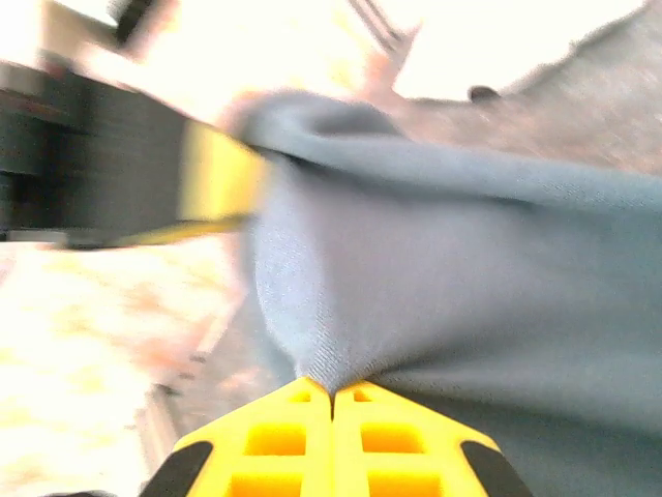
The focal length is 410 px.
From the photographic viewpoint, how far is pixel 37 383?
0.555 metres

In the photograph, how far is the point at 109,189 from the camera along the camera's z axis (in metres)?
0.151

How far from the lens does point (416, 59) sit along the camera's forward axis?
52.9 centimetres

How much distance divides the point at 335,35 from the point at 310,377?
0.729 m

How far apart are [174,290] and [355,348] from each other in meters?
0.599

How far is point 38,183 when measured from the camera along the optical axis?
14.3 cm

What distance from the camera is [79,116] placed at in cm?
14.6

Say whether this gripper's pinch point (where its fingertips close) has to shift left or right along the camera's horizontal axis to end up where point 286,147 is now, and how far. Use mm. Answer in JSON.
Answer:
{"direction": "left", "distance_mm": 19}

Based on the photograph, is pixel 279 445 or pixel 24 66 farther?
pixel 24 66

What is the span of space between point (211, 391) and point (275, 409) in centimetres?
49.4

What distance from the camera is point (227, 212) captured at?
163 millimetres

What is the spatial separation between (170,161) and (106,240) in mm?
40

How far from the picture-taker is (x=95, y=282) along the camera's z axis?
0.572m

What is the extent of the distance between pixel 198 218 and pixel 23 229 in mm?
59

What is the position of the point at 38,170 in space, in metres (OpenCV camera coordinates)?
(-0.104, -0.026, 0.140)

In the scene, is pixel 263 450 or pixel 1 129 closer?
pixel 263 450

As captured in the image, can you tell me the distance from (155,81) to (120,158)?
493 millimetres

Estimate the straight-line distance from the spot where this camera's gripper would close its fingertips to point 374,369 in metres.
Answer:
0.011

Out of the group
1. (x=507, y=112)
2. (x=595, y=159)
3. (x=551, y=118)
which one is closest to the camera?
(x=595, y=159)

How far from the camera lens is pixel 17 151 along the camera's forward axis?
13.4cm

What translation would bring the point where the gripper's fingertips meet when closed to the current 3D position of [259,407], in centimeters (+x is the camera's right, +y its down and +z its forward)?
(-1.5, -0.5, -1.7)

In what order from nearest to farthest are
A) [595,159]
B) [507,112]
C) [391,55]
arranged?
[595,159] → [507,112] → [391,55]

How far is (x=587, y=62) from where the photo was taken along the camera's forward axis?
0.371m

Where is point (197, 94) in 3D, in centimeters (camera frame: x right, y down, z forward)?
(-20.6, -22.4, 59.9)

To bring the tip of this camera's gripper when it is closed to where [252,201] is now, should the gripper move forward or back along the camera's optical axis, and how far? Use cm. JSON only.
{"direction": "forward", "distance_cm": 7.0}

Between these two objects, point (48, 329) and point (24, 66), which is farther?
point (48, 329)

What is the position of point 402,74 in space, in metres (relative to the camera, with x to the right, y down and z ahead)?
(0.103, -0.261, 0.614)
